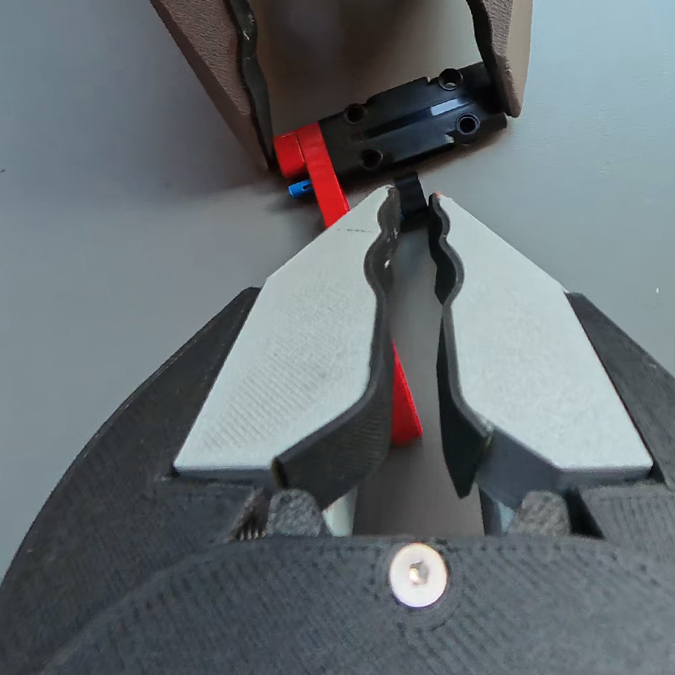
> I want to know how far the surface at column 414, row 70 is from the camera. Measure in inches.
around 5.8 inches
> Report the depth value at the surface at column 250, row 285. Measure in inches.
around 6.4 inches
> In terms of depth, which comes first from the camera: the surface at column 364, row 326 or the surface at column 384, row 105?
the surface at column 364, row 326
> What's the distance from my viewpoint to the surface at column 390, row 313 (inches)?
around 6.0 inches
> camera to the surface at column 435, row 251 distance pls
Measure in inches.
around 5.0 inches
